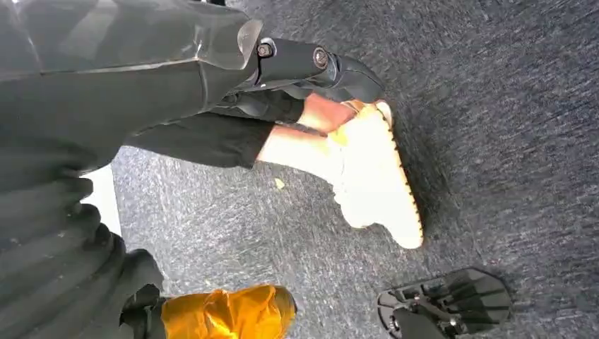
Taking depth into account, the surface at [580, 72] and the surface at [297, 232] are 0.608 m apart.
Straight-line distance, the surface at [414, 131] to the surface at [388, 196]: 0.173 m.
From the lens, the surface at [261, 241] is about 0.824 m away.
The distance from the camera to the surface at [297, 232] is 0.753 m.
Measured from the camera, the surface at [580, 72] is 0.449 m away.
In this image, the surface at [215, 239] is behind the surface at [388, 196] by roughly 0.449 m.
